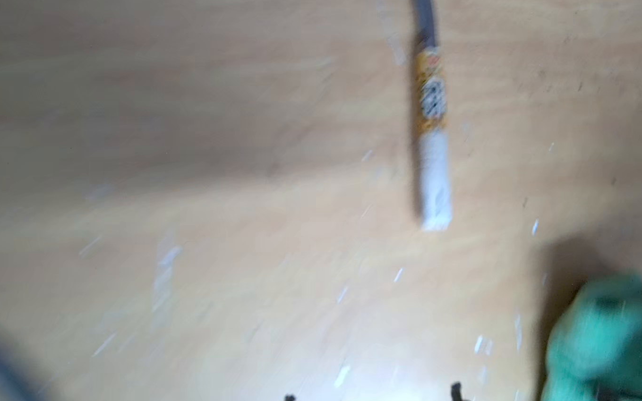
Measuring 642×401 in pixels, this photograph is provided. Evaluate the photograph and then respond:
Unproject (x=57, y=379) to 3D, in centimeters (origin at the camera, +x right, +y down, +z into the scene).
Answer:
(-15.3, 10.0, 20.5)

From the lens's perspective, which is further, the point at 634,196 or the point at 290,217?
the point at 634,196

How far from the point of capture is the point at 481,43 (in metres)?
0.28

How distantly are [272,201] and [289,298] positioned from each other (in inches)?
2.59

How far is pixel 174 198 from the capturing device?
0.744 feet

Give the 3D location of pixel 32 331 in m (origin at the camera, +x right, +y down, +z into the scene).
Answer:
(-0.165, 0.073, 0.207)

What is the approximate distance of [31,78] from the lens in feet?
0.74

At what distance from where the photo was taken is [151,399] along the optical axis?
0.21 m

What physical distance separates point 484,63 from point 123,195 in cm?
29.2

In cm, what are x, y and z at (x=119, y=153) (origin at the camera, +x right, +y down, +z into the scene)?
(-12.3, -2.5, 22.6)

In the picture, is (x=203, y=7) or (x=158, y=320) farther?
(x=203, y=7)

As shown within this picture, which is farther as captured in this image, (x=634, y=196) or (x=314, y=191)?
(x=634, y=196)

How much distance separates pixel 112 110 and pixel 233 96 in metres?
0.07

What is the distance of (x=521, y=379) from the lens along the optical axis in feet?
0.80

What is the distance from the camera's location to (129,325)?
214 mm

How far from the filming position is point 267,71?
0.25m

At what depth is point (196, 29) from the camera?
0.796ft

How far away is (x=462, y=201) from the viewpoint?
0.837ft

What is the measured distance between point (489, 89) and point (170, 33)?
0.25 metres

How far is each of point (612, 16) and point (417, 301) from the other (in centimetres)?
34.3

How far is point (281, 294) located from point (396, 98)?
168 mm
